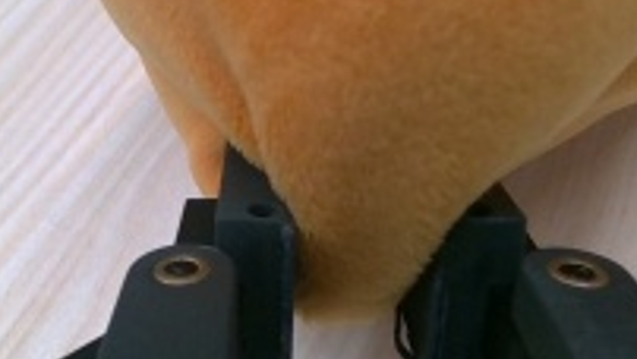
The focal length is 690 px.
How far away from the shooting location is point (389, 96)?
82 millimetres

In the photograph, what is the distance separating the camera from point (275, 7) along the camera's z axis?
3.90 inches

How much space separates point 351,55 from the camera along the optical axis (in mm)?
83

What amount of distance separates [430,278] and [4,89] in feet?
0.531

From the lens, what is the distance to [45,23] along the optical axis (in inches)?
8.39

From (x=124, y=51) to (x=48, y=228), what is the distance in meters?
0.060

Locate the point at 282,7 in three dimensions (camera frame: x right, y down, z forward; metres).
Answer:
(-0.005, -0.025, 0.099)

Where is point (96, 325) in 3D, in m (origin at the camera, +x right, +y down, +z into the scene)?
(-0.046, 0.030, 0.142)

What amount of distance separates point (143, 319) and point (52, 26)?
0.573 ft

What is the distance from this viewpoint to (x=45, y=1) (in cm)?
22.1

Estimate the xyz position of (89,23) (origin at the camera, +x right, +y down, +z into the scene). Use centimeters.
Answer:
(-7.1, -4.9, 20.7)

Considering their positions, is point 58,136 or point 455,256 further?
point 58,136

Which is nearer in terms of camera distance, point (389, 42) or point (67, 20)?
point (389, 42)

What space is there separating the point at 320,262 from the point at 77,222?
9.3cm

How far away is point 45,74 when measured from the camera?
19.7 centimetres

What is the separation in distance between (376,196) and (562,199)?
0.225 ft

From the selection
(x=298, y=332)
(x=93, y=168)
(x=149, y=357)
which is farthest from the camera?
(x=93, y=168)

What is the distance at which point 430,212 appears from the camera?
0.080 metres

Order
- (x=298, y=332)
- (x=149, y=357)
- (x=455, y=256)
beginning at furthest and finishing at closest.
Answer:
(x=298, y=332), (x=455, y=256), (x=149, y=357)

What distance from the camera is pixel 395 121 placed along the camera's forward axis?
0.080 metres

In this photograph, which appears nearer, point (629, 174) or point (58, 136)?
point (629, 174)

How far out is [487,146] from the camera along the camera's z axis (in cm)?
7.6
